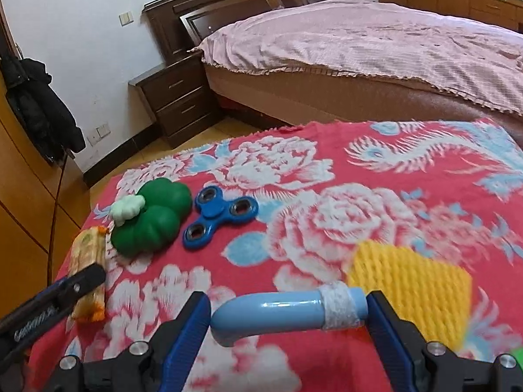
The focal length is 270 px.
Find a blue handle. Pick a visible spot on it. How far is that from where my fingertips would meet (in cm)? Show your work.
Where the fingertips would meet: pixel (288, 300), depth: about 12.9 cm
Blue handle: pixel (281, 312), depth: about 10.8 cm
Ahead = object depth - fingertip depth = 10.8 - 12.9 = -2.1 cm
Right of the fingertips: about -0.3 cm
Down from the fingertips: about -0.1 cm
Distance = sqrt(ahead^2 + right^2 + down^2) = sqrt((-2.1)^2 + (-0.3)^2 + (-0.1)^2) = 2.1 cm
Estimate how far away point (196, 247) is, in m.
0.219
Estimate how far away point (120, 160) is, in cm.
166.2
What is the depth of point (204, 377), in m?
0.147
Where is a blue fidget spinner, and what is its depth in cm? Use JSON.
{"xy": [215, 211], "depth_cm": 23.1}
